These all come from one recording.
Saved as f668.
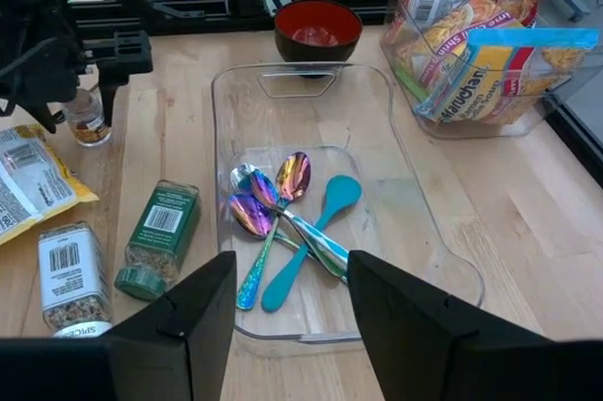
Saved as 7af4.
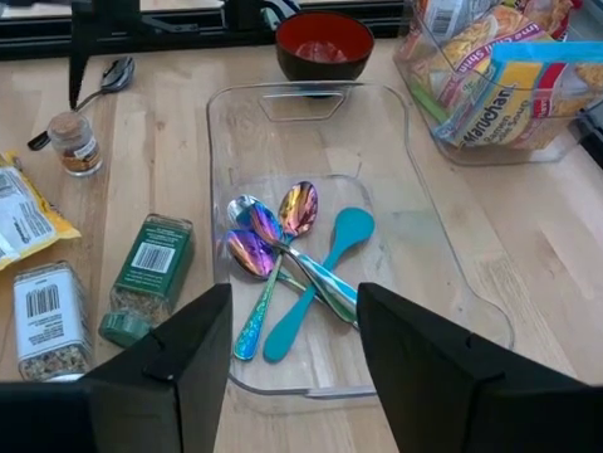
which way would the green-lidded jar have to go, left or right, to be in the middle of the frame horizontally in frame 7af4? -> Right.
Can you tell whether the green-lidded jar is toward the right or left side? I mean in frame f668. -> Left.
